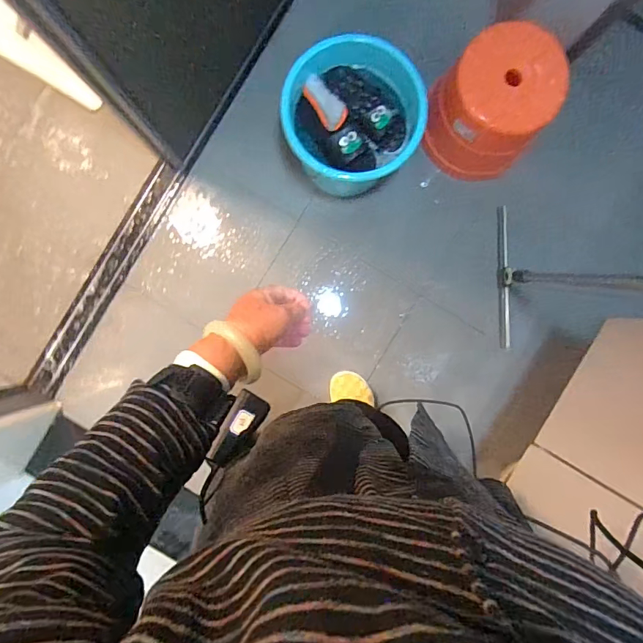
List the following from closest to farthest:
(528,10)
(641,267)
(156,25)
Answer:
(156,25) < (528,10) < (641,267)

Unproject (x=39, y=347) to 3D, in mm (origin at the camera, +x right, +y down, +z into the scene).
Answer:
(-773, 71, 1208)

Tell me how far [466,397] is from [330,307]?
1.465ft

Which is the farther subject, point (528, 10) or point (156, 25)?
point (528, 10)

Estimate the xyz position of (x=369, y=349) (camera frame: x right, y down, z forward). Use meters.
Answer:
(0.133, 0.078, 1.219)

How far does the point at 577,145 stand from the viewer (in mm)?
1254

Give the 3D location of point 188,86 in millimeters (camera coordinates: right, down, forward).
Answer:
(-334, -589, 1107)

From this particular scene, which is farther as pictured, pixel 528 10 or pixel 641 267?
pixel 641 267

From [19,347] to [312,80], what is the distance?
1.02m

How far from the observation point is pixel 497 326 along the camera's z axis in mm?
1187

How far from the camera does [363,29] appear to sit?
1282 millimetres

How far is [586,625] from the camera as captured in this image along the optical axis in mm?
172

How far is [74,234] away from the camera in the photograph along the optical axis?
116.2 centimetres

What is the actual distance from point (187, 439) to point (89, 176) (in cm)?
104.0

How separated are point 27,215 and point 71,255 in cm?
16.2

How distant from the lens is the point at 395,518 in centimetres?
21.8

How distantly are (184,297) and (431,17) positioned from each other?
1051 mm

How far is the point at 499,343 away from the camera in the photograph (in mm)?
1188

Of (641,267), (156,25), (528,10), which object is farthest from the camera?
(641,267)

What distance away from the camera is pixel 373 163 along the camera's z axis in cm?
101.7

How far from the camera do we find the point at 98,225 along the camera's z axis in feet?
3.86

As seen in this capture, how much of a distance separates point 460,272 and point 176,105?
33.39 inches

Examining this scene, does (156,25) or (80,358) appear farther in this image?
(80,358)
